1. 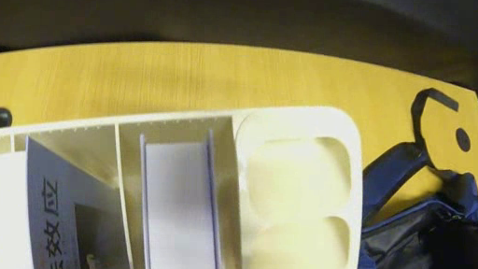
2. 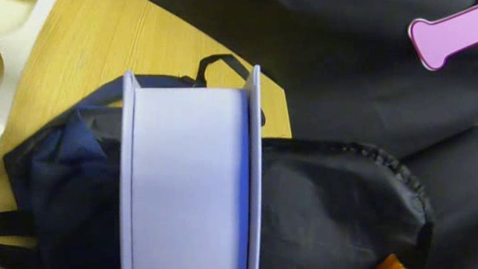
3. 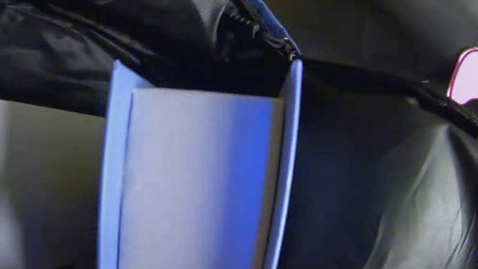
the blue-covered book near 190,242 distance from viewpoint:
62 millimetres
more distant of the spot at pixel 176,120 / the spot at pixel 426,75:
the spot at pixel 426,75
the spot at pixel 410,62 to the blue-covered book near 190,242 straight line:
545 millimetres
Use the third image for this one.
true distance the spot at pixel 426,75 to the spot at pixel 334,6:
221 millimetres
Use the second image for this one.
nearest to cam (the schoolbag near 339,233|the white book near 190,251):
the white book
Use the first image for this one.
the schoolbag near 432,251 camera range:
348 millimetres
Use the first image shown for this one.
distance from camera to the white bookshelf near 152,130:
198 millimetres
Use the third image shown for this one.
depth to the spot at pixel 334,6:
422 millimetres
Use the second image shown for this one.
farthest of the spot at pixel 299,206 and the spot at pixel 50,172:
the spot at pixel 299,206
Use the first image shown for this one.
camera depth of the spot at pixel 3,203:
100 millimetres
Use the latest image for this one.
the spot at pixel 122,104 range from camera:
61 millimetres
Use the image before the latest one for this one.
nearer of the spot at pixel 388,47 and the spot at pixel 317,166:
the spot at pixel 317,166
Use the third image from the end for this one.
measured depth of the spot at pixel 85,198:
181 millimetres
